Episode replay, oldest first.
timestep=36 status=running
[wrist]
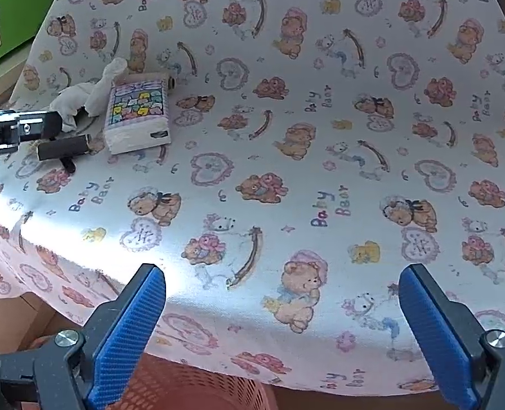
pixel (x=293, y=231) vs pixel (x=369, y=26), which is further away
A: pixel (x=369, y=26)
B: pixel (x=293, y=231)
A
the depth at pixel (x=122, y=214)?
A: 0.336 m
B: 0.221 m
B
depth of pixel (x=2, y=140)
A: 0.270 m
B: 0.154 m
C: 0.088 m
B
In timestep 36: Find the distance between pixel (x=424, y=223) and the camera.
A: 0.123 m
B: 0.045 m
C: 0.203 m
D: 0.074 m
C
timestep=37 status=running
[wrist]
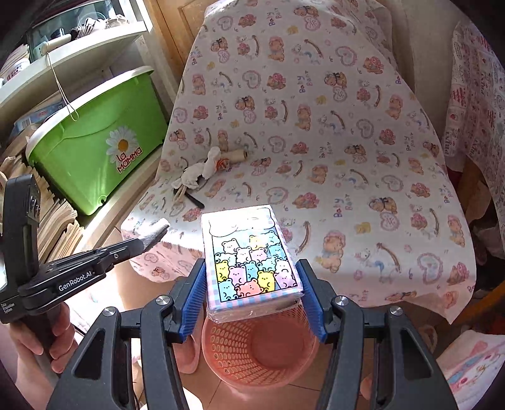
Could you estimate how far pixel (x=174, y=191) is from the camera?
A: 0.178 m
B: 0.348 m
B
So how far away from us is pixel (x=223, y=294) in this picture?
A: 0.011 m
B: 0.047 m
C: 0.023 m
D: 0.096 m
D
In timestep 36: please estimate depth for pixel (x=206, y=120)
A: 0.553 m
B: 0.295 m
B
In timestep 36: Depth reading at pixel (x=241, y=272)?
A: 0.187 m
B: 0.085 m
A
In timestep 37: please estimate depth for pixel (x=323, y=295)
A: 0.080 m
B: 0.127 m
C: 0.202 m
A
